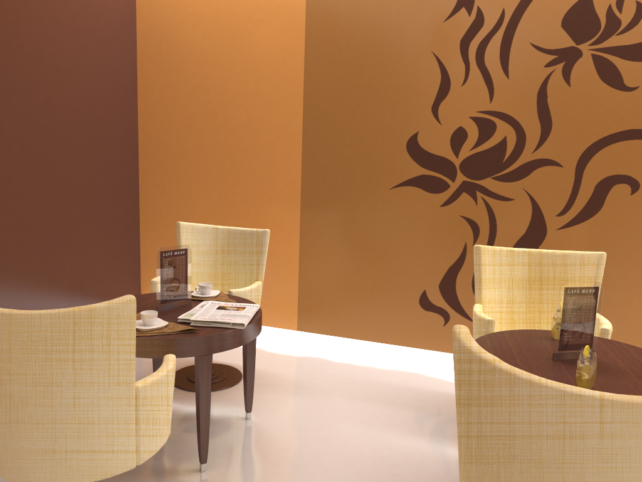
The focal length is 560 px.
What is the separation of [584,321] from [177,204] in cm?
339

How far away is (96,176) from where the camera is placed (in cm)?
434

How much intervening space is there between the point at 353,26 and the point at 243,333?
2478 millimetres

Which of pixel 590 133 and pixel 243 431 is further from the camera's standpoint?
pixel 590 133

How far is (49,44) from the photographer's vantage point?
3808mm

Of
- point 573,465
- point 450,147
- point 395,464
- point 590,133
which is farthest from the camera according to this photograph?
point 450,147

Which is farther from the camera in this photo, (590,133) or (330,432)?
(590,133)

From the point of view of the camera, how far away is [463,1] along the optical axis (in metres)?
3.74

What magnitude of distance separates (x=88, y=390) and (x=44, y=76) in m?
2.76

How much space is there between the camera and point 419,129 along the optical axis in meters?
3.96

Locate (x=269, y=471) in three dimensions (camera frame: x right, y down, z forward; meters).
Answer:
(-0.25, 1.10, 2.67)

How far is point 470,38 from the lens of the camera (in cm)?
376

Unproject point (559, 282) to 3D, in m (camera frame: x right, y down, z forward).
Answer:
(1.42, 0.25, 3.32)

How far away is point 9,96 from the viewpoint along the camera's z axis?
3528 millimetres

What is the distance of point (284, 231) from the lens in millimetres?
4416

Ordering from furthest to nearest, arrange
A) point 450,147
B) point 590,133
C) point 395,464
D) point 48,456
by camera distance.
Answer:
point 450,147 > point 590,133 > point 395,464 > point 48,456

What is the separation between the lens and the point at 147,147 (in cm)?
476

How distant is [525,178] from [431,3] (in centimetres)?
136

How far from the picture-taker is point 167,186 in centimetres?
474

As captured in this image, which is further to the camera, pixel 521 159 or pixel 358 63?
pixel 358 63

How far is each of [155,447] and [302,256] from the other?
2421 mm

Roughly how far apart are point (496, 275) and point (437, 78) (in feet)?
4.79

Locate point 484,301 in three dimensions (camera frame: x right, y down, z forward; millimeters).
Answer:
(965, 356, 3274)
